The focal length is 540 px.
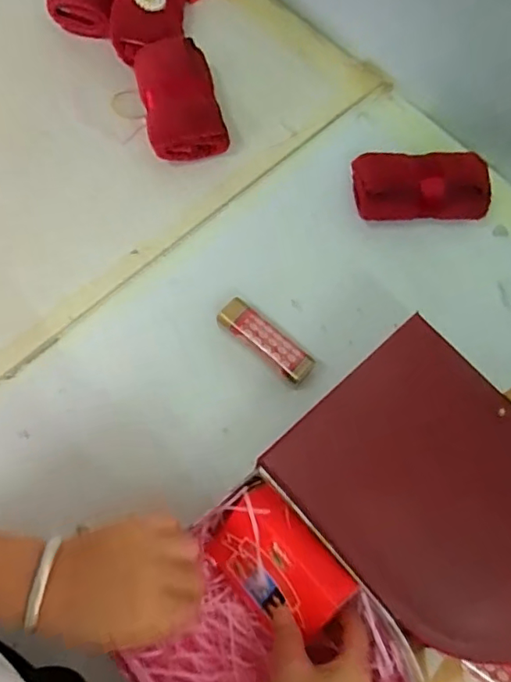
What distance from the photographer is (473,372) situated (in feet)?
1.349

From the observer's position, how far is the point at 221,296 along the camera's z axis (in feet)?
1.844

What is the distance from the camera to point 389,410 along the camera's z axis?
41.6 cm

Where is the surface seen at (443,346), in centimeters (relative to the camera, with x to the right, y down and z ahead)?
(14.5, 0.5, 41.6)

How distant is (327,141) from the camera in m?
0.624

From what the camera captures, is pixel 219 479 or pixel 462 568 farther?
pixel 219 479

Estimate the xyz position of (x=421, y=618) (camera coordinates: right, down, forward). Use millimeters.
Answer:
(117, 196, 380)

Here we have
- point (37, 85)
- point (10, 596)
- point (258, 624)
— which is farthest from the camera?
point (37, 85)

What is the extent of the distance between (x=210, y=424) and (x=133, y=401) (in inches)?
3.10

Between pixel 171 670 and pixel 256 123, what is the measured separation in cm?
55.1

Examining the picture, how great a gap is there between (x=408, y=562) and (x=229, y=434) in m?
0.198

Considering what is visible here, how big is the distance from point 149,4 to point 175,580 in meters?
0.616

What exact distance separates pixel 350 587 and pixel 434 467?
0.353ft

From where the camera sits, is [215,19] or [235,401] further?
[215,19]

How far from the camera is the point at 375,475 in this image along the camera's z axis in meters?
0.409

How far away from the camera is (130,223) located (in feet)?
1.946

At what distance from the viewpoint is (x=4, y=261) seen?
0.573 meters

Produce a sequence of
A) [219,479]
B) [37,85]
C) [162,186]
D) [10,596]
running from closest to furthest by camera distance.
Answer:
[10,596] < [219,479] < [162,186] < [37,85]

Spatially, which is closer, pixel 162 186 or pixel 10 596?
pixel 10 596

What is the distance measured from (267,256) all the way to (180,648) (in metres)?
0.372

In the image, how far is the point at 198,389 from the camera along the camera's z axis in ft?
1.739

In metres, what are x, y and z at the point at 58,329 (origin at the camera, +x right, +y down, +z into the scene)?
(-0.200, -0.012, 0.546)

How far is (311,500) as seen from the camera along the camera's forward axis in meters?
0.410
